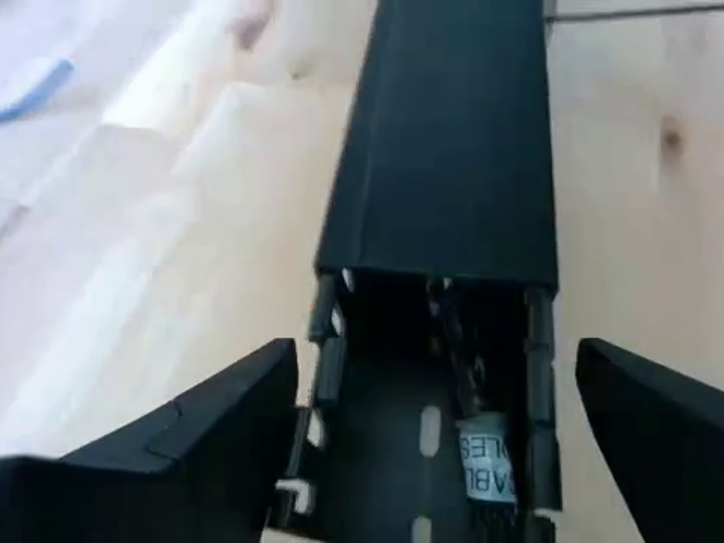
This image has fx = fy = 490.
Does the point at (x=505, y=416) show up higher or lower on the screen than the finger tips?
lower
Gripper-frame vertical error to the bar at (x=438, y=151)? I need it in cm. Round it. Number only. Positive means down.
-4
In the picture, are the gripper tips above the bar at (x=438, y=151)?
no
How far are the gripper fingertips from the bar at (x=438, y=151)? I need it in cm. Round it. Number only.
5
